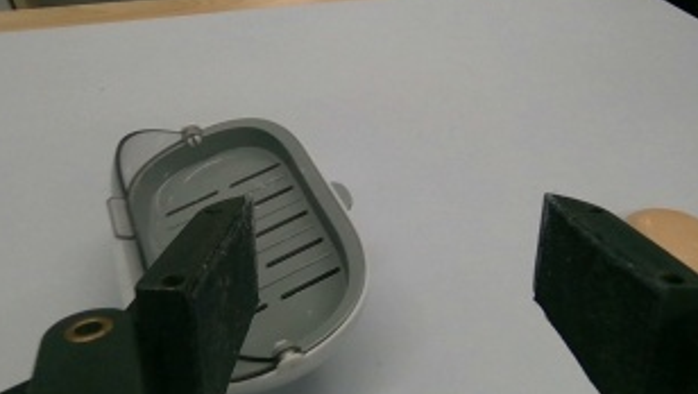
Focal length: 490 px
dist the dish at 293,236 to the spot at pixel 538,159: 7.8 inches
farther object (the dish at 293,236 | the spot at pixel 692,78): the spot at pixel 692,78
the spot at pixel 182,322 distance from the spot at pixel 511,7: 20.2 inches
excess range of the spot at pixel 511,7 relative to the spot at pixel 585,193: 7.3 inches
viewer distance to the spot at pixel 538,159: 13.0 inches
